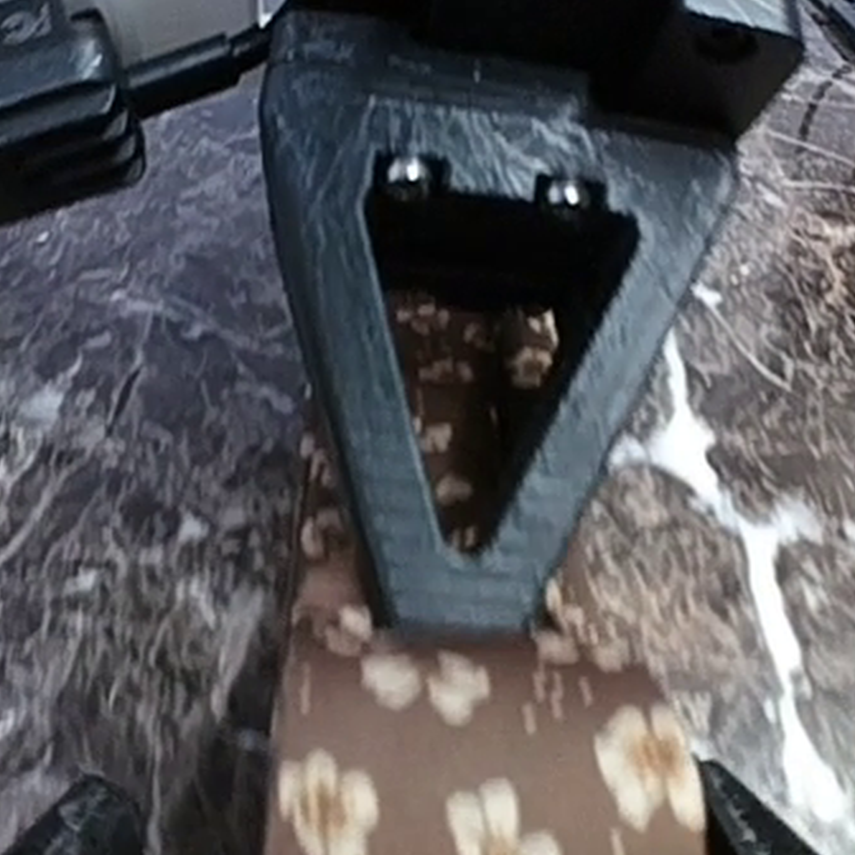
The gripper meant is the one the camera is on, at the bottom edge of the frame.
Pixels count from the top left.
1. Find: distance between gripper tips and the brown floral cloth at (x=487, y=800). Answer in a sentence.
From the fingertips, the distance to the brown floral cloth at (x=487, y=800) comes to 2.9 cm.
